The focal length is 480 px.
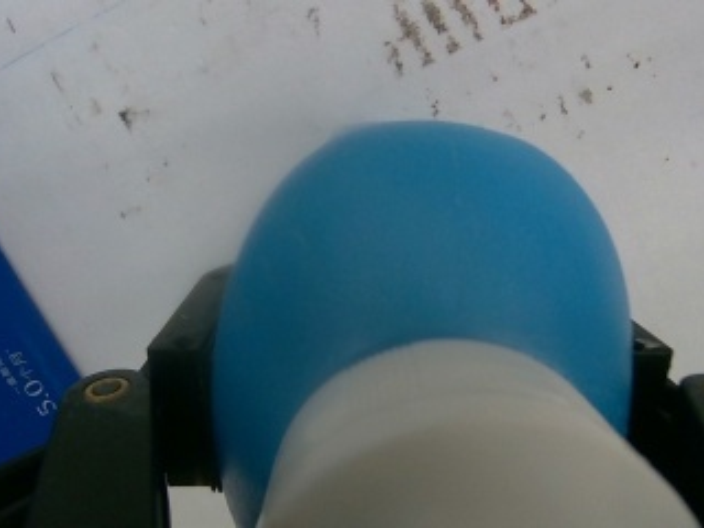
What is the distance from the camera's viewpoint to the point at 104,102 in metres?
0.201

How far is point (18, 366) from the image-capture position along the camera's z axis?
0.196 m

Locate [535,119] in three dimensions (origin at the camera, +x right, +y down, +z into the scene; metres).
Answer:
(0.078, -0.061, 0.206)

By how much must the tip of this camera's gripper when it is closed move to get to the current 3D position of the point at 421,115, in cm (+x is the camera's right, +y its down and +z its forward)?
(2.4, -7.1, 9.1)

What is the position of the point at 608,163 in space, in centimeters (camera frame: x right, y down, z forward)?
(11.1, -4.4, 21.1)

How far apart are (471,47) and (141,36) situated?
0.450 feet

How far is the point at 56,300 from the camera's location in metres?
0.222

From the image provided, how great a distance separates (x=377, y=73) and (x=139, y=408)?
0.173m

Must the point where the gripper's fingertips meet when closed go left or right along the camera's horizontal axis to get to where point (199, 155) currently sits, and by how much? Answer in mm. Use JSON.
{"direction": "left", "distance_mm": 73}

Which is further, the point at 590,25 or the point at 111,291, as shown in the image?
the point at 111,291

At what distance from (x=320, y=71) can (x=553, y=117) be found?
10.1 cm

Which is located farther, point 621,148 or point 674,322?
point 674,322

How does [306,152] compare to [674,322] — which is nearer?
[306,152]

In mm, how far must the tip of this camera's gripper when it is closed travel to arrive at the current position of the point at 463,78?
129

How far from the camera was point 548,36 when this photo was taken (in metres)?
0.198

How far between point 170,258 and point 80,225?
4.3cm

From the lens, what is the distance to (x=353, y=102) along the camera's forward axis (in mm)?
203

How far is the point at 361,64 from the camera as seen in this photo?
0.654 feet

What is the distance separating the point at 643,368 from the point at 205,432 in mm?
73

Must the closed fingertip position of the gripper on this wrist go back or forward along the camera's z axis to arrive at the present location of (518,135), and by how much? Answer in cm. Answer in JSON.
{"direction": "forward", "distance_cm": 9.4}

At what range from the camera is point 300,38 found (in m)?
0.196

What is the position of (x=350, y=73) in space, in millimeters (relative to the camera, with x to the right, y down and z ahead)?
(-1, -80, 200)

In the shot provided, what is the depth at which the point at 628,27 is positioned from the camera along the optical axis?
19.7 centimetres

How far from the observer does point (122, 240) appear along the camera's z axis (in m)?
0.216

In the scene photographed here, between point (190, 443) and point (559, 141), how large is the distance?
0.636 feet
